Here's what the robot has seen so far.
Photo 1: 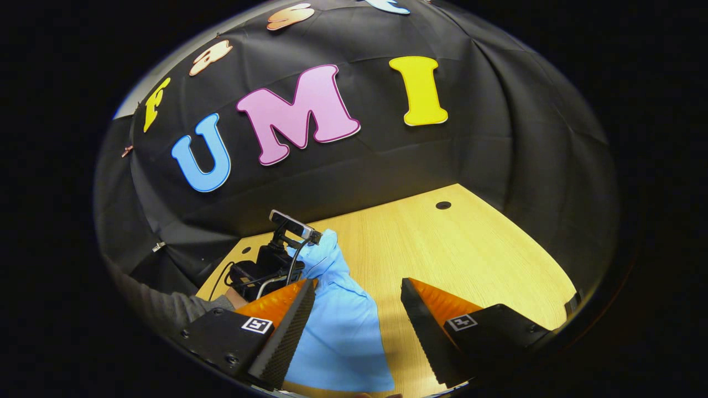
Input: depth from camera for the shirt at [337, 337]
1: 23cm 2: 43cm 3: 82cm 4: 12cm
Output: 1: 23cm
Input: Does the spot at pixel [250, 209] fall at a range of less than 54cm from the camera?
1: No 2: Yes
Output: 1: No
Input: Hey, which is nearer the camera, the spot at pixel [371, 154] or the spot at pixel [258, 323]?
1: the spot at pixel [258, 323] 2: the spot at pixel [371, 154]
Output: 1: the spot at pixel [258, 323]
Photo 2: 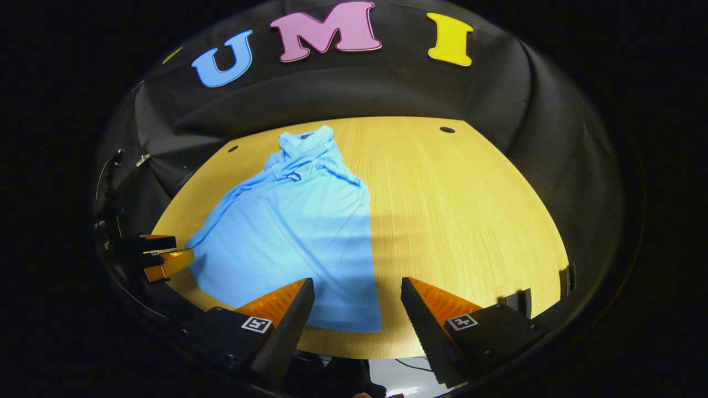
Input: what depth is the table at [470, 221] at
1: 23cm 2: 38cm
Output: 1: 23cm
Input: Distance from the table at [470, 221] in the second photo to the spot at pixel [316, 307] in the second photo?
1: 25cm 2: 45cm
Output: 1: 25cm
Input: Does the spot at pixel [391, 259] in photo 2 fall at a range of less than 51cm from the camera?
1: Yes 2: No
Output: 1: Yes
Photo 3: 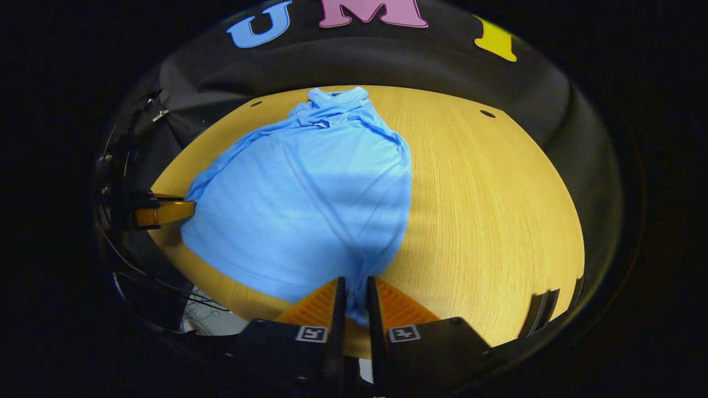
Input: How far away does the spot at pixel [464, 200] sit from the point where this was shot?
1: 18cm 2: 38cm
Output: 1: 18cm
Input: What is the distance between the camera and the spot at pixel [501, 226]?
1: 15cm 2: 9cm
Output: 1: 15cm
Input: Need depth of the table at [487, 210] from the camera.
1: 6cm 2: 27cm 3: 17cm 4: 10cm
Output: 3: 17cm
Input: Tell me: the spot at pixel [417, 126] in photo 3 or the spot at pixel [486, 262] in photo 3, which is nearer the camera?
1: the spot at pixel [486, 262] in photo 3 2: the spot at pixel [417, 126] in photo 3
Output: 1: the spot at pixel [486, 262] in photo 3
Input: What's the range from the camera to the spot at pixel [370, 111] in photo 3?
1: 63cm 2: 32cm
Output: 2: 32cm
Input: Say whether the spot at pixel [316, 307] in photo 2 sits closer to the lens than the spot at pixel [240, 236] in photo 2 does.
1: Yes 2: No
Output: 1: Yes
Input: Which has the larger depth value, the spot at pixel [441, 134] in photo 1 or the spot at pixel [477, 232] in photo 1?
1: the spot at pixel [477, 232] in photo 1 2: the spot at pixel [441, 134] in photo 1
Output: 2: the spot at pixel [441, 134] in photo 1
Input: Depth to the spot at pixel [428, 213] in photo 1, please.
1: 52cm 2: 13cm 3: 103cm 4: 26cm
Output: 1: 52cm
